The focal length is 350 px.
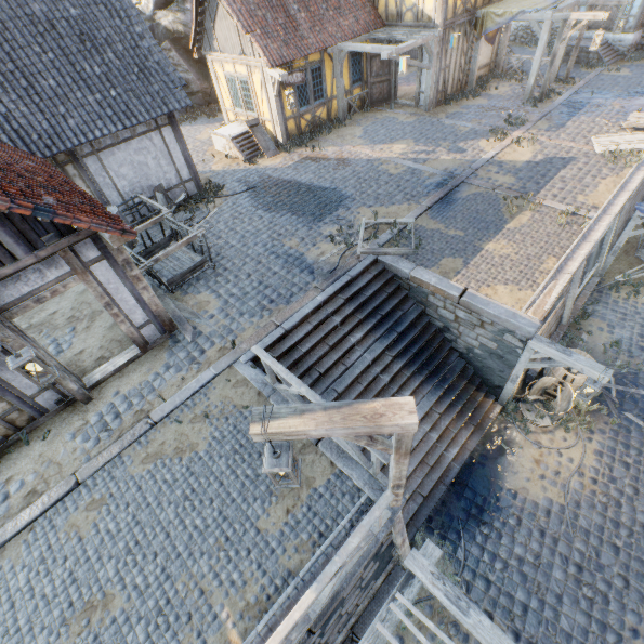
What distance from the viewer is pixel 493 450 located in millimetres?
8753

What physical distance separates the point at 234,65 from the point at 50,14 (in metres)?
6.49

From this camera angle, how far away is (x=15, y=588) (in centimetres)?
523

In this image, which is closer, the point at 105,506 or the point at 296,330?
the point at 105,506

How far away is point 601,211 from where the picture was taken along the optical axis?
364 inches

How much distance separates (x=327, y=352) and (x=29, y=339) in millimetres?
5594

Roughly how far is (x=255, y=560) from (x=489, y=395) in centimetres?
713

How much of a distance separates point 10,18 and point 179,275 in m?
7.08

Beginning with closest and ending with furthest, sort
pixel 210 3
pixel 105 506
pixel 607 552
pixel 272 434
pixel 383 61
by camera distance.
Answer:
pixel 272 434, pixel 105 506, pixel 607 552, pixel 210 3, pixel 383 61

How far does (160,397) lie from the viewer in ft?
22.4

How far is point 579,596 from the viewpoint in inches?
266

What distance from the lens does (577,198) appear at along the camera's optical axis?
9883mm

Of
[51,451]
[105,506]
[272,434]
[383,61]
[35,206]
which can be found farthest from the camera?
[383,61]

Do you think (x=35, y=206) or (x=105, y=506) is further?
(x=105, y=506)

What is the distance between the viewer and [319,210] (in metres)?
11.1

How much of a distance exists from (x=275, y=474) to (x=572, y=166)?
13.2m

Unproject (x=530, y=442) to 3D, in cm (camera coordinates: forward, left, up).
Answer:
(874, -534, -306)

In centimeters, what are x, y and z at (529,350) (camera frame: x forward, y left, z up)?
(747, -456, -62)

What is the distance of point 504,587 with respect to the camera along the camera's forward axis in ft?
23.0

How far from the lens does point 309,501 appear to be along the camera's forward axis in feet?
18.0

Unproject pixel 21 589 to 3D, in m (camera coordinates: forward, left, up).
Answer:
(5.21, 4.37, -3.89)

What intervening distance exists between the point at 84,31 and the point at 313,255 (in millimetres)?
8257

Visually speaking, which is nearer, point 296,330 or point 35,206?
point 35,206
